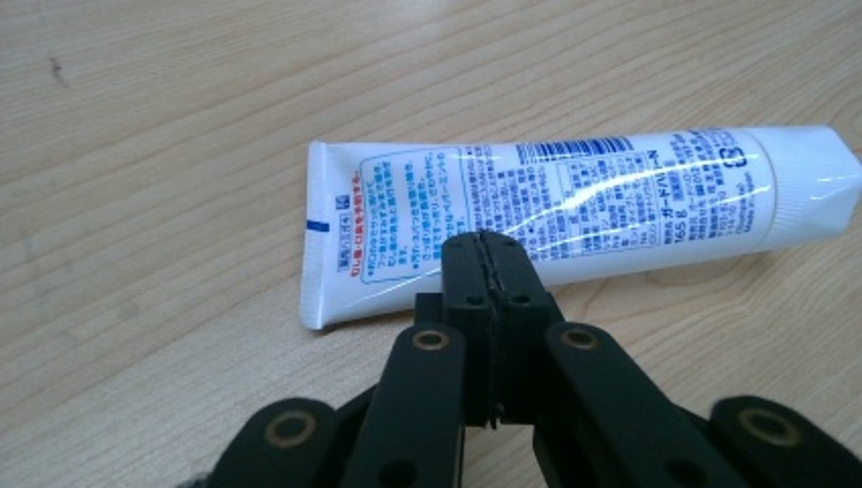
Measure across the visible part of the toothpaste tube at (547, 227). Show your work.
Real size: about 16.4 cm
Edge pixels: (305, 236), (851, 216)
Apparent size = sqrt((851 - 305)^2 + (236 - 216)^2) = 546 px
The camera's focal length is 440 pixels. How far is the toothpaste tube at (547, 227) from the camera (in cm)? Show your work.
Depth = focal length * real size / apparent size = 440 * 16.4 / 546 = 13.2 cm
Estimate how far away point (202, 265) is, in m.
0.14
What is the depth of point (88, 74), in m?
0.16
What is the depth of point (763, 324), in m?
0.14
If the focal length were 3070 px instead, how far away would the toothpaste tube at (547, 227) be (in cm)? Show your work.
Depth = focal length * real size / apparent size = 3070 * 16.4 / 546 = 92.2 cm
